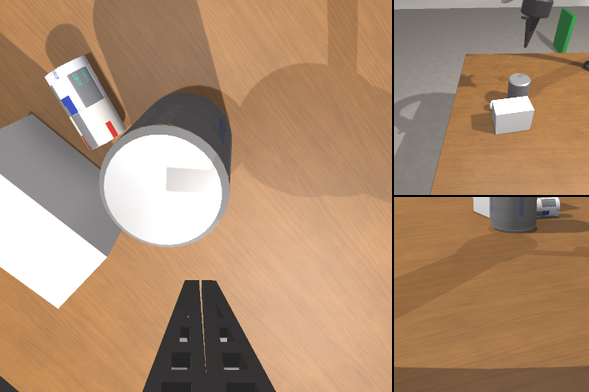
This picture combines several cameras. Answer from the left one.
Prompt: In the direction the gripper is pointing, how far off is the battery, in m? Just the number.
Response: 0.187

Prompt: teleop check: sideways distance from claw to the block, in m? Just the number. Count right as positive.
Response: -0.103

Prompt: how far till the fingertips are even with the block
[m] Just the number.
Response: 0.126

